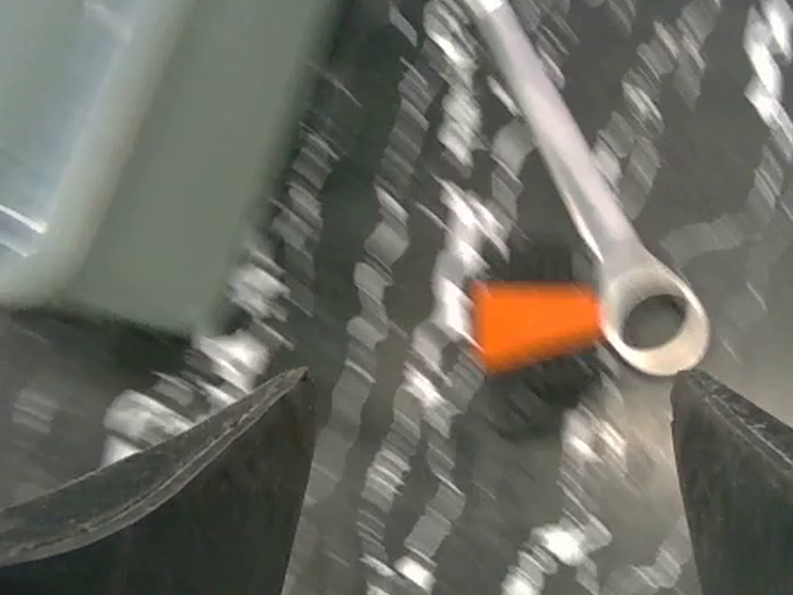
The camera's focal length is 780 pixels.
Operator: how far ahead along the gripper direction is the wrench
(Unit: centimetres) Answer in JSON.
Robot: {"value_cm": 10.3}
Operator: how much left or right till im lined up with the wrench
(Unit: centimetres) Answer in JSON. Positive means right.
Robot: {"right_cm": 5.4}
